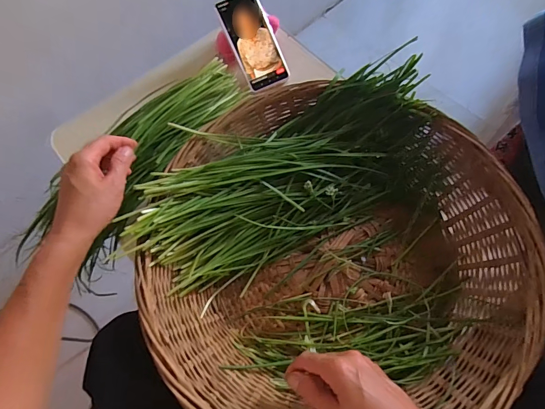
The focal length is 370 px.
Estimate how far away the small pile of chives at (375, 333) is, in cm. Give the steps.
Endpoints: (235, 343), (484, 321)
Actual size ~ 32.3 cm
Apparent size = sqrt((484 - 235)**2 + (343 - 321)**2) = 250 px
Depth = focal length * actual size / apparent size = 370 * 32.3 / 250 = 47.8 cm
